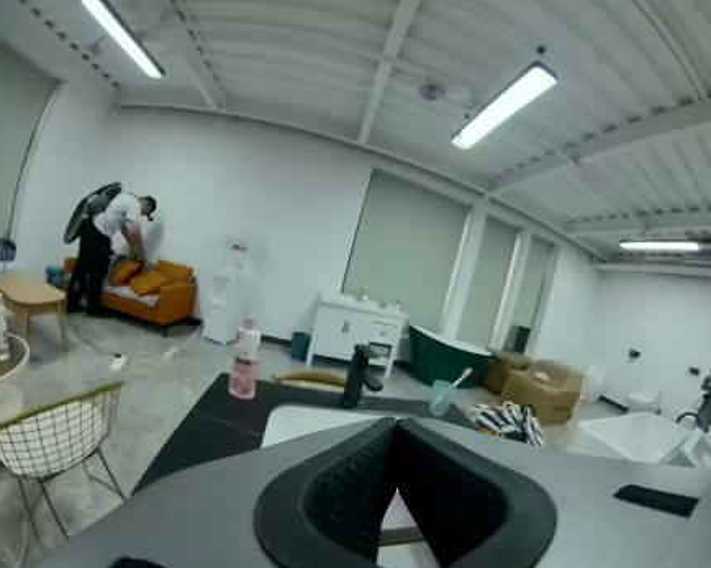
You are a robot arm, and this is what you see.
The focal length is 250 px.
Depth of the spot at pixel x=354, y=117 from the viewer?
2.51m
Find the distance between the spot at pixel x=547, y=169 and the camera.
1.94m
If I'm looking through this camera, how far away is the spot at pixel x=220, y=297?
2.52m
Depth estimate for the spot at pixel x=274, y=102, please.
2.51m
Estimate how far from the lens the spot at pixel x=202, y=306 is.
2.86m
